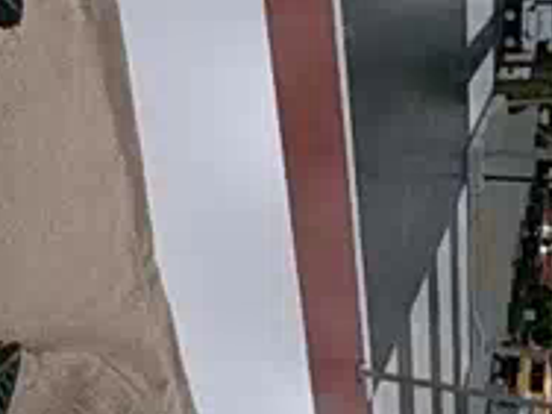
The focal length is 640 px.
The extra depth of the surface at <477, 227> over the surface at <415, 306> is 231 centimetres.
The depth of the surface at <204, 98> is 44 centimetres.
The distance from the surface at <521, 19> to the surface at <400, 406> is 626 centimetres.
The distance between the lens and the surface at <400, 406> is 445 centimetres.
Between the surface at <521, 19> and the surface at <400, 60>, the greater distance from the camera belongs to the surface at <521, 19>.
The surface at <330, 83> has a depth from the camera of 296 centimetres.
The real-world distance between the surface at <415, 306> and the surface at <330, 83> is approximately 231 centimetres.
